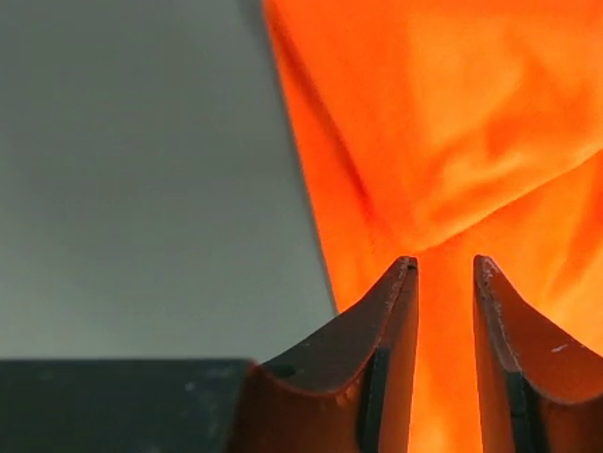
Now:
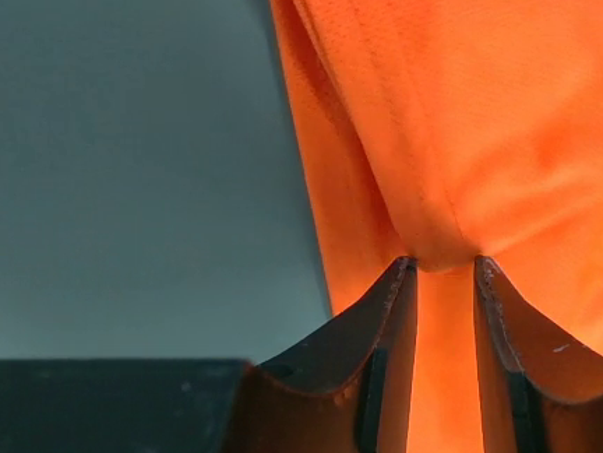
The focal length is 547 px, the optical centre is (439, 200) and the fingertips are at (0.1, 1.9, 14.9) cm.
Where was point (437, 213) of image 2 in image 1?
[410, 198]
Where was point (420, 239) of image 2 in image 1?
[399, 223]
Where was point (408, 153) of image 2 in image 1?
[382, 148]
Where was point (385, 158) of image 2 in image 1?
[364, 154]
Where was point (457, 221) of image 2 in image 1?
[427, 205]
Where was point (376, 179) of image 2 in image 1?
[358, 172]
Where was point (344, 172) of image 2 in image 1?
[334, 168]
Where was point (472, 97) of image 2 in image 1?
[427, 98]
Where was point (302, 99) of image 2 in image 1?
[297, 105]
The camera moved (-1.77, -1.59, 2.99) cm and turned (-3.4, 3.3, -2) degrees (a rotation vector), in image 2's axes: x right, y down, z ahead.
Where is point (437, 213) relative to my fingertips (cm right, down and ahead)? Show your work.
Same point in image 1: (410, 198)
Lens distortion: small
Corrected for the turn = (410, 198) rotated by (3.4, -3.3, 2) degrees = (379, 164)
Parallax in x = 379 - 437 = -58 px
Pixels from centre = 379 - 439 = -60 px
Depth = (focal length * move right - pixels from centre * move ahead) / parallax = (547 * (-1.77) - (-60) * 2.99) / (-58) = (-968.19 - (-179.4)) / (-58) = -788.79 / (-58) = 13.6 cm
Right of the camera = (x - centre x) * depth / focal length = (437 - 439) * 13.6 / 547 = 0.0 cm
Down from the camera = (y - centre y) * depth / focal length = (213 - 200) * 13.6 / 547 = 0.3 cm
Offset = (right, down, depth) - fingertips = (0.0, 0.3, 13.6) - (0.1, 1.9, 14.9) = (-0.1, -1.6, -1.3) cm
Between the fingers? no
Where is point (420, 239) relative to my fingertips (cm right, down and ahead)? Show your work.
Same point in image 1: (399, 223)
Lens distortion: small
Corrected for the turn = (399, 223) rotated by (3.4, -3.3, 2) degrees = (367, 189)
Parallax in x = 367 - 420 = -53 px
Pixels from centre = 367 - 439 = -72 px
Depth = (focal length * move right - pixels from centre * move ahead) / parallax = (547 * (-1.77) - (-72) * 2.99) / (-53) = (-968.19 - (-215.28)) / (-53) = -752.91 / (-53) = 14.2 cm
Right of the camera = (x - centre x) * depth / focal length = (420 - 439) * 14.2 / 547 = -0.5 cm
Down from the camera = (y - centre y) * depth / focal length = (239 - 200) * 14.2 / 547 = 1.0 cm
Offset = (right, down, depth) - fingertips = (-0.5, 1.0, 14.2) - (0.1, 1.9, 14.9) = (-0.6, -0.9, -0.7) cm
Between the fingers? maybe
